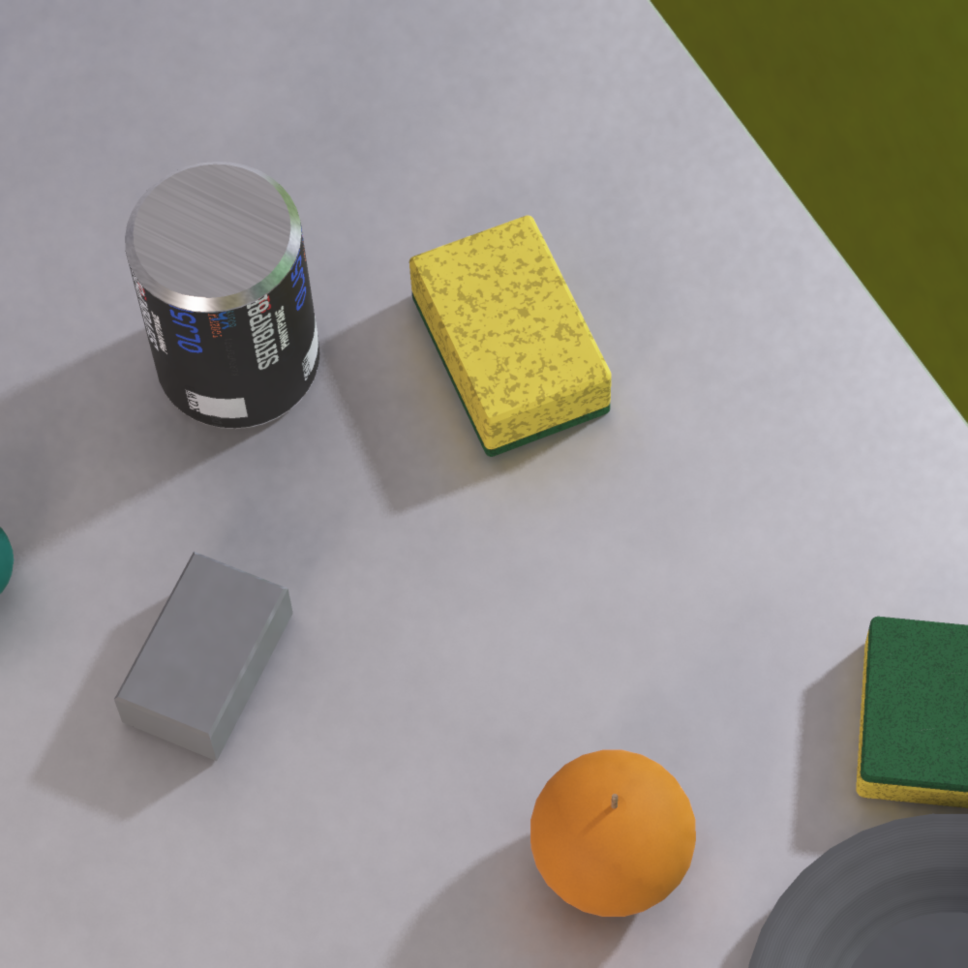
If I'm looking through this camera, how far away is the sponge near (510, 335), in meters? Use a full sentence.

The camera depth at the sponge near (510, 335) is 1.217 meters.

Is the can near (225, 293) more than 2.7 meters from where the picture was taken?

No.

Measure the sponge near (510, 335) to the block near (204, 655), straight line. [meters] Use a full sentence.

The distance of the sponge near (510, 335) from the block near (204, 655) is about 0.197 meters.

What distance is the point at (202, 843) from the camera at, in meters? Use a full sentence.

Seen from the camera, the point at (202, 843) lies at a depth of 1.147 meters.

